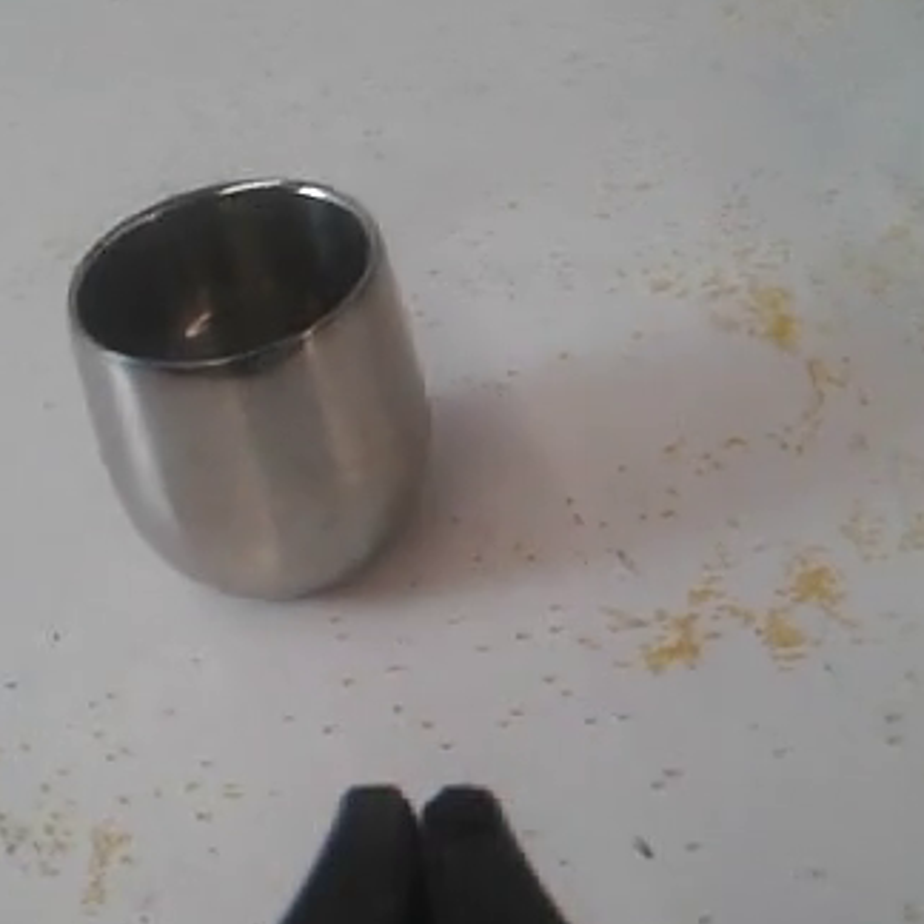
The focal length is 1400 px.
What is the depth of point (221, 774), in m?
0.29
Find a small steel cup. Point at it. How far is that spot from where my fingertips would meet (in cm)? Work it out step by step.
Where the fingertips would meet: at (417, 890), depth: about 12.0 cm
Small steel cup: at (255, 383), depth: about 27.4 cm
Forward = object depth - fingertip depth = 27.4 - 12.0 = 15.4 cm
Right of the fingertips: about -3.0 cm
Down from the fingertips: about -5.8 cm
Total distance = sqrt(forward^2 + right^2 + down^2) = sqrt(15.4^2 + (-3.0)^2 + (-5.8)^2) = 16.7 cm
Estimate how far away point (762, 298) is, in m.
0.38
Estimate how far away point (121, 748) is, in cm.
30.2
